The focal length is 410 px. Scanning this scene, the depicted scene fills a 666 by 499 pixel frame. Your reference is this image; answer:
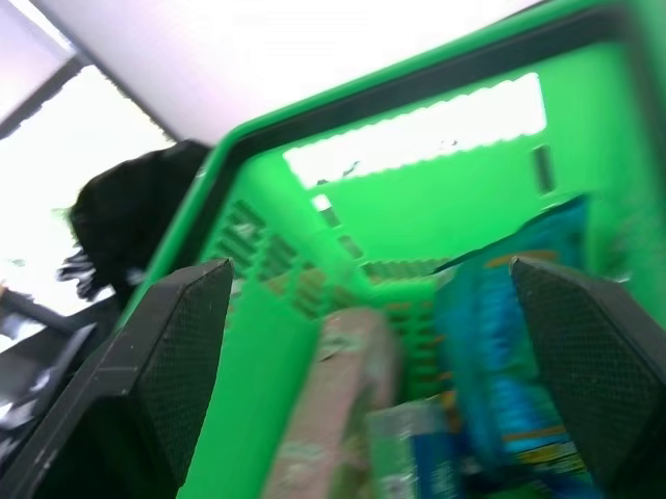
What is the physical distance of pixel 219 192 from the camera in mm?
301

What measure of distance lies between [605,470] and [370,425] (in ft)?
0.701

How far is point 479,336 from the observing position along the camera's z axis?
25.8cm

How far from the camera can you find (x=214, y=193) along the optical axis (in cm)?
29.8

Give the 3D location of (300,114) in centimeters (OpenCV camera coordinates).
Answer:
(-2.2, -9.3, 27.8)

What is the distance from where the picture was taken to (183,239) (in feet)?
0.890

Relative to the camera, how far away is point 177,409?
71 millimetres

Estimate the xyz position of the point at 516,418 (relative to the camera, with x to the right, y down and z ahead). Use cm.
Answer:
(10.2, 9.3, 22.5)

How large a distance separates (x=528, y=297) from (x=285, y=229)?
0.266 metres

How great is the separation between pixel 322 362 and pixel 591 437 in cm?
24.6

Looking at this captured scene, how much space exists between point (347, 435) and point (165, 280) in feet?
0.707

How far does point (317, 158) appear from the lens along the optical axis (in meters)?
0.304

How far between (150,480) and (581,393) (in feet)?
0.255

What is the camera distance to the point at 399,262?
0.381 m

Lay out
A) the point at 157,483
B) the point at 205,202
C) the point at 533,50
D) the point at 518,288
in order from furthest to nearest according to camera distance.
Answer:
the point at 205,202, the point at 533,50, the point at 518,288, the point at 157,483

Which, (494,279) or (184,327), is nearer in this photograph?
(184,327)

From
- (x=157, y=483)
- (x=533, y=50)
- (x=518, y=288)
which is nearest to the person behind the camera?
(x=157, y=483)

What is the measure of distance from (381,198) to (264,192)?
0.308 ft

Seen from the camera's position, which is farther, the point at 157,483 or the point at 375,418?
the point at 375,418

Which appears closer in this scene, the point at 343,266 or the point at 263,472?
the point at 263,472

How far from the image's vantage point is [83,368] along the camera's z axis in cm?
6.2

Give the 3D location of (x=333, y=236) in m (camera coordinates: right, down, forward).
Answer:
(0.000, -0.013, 0.373)

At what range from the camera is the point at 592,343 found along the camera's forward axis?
7.3 centimetres
